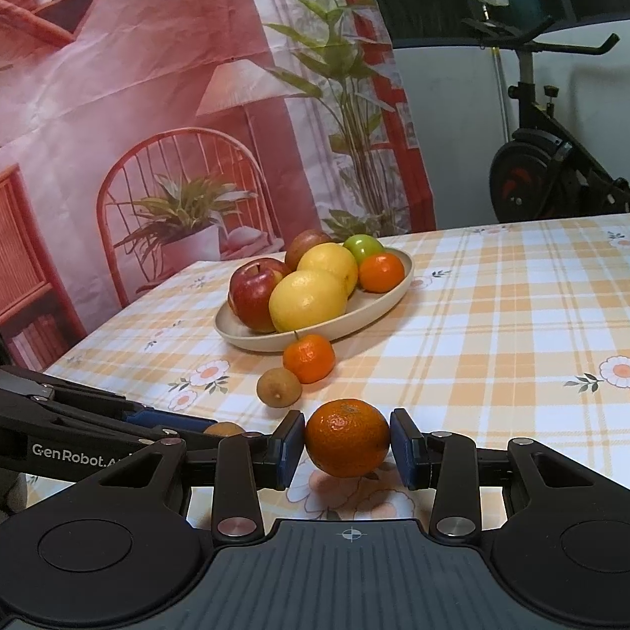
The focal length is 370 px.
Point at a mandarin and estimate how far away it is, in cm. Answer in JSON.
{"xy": [348, 437], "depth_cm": 13.0}
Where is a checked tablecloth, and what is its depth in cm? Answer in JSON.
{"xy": [538, 341], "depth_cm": 22.0}
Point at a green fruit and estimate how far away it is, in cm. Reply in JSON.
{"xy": [363, 247], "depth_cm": 35.6}
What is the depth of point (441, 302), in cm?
30.6
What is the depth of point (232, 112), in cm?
73.1
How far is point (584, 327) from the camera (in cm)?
21.6
